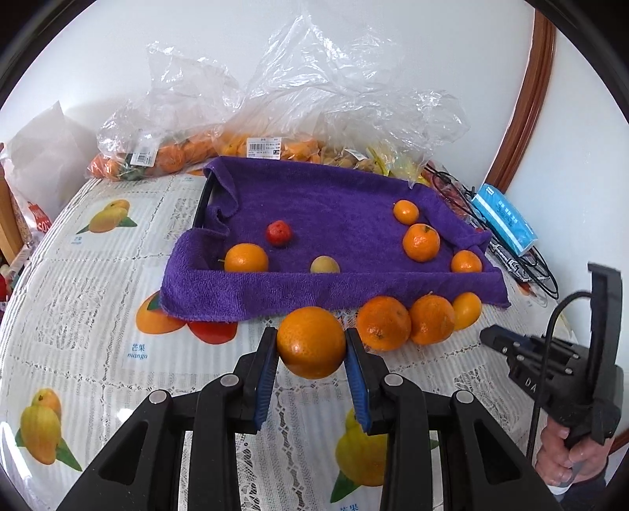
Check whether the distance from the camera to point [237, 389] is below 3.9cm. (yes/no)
No
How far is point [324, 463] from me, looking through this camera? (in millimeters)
111mm
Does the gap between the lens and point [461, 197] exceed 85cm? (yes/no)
No
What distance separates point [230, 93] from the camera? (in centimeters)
21.0cm
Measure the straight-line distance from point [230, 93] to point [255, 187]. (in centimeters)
12.7cm
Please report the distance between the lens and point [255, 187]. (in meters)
0.290m
